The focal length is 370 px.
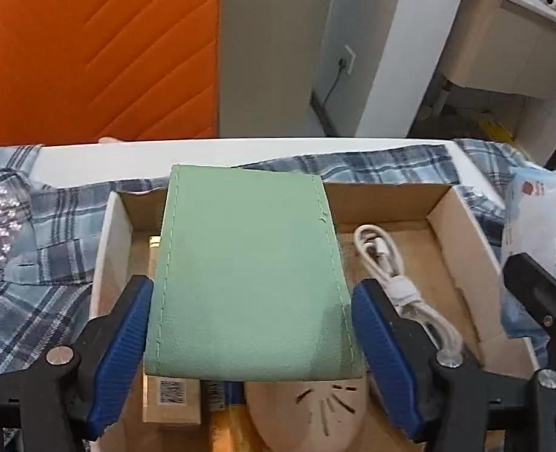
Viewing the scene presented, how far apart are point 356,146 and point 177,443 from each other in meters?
0.289

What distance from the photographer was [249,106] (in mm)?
1021

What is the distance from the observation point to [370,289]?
10.9cm

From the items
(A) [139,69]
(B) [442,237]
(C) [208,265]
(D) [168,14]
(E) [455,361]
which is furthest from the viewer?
(A) [139,69]

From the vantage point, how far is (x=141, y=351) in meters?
0.097

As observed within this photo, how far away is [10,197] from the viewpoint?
223 millimetres

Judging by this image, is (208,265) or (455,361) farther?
(208,265)

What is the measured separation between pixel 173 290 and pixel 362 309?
59 mm

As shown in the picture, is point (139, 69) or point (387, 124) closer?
point (139, 69)

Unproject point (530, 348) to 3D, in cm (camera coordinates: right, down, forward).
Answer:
(15.8, 8.0, 18.3)

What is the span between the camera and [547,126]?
1547 mm

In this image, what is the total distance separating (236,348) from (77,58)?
0.463 meters

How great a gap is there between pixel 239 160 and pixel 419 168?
17.2 cm

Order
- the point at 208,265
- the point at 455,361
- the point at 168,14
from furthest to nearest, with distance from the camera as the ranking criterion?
1. the point at 168,14
2. the point at 208,265
3. the point at 455,361

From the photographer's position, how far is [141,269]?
0.215 m

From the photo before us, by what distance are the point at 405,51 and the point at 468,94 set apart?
1.016 m

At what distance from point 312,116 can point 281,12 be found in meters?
0.792

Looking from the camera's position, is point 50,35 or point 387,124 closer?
point 50,35

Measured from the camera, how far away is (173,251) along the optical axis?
0.402 ft

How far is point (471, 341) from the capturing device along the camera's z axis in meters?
0.226

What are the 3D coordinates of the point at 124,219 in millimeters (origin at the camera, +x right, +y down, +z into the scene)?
(-92, -3, 210)

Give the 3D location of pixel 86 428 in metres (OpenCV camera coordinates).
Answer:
(-0.037, 0.043, 0.060)

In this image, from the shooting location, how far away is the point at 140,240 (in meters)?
0.226
